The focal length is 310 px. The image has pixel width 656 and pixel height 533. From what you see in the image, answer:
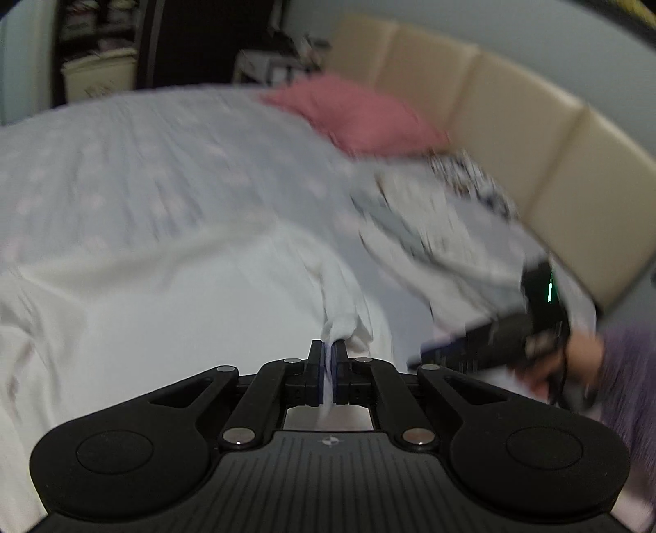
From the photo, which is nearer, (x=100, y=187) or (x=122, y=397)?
(x=122, y=397)

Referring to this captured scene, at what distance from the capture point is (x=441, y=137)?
1.033m

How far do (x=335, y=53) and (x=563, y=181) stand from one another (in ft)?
4.505

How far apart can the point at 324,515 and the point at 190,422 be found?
0.040 meters

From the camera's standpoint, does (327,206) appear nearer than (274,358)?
No

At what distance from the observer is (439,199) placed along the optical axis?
79.7cm

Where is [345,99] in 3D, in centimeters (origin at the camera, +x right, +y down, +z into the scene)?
(5.4, -65.5, 102.5)

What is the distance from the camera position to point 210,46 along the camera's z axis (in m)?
1.672

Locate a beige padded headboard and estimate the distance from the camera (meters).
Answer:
(533, 135), 0.817 meters

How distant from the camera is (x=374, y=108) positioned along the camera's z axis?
3.187ft

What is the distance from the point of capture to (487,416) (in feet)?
0.206

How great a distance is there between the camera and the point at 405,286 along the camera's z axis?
21.81 inches

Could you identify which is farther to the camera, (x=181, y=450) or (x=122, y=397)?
(x=122, y=397)

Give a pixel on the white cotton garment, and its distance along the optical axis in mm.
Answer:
(172, 311), 377 mm

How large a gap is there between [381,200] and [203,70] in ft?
6.593

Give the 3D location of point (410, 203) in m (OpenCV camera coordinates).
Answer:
(0.205, -0.181, 0.768)

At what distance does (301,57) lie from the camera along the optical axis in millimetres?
1593

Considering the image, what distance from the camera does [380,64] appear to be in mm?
1231

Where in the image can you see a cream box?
(98,78)

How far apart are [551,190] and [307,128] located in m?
0.903
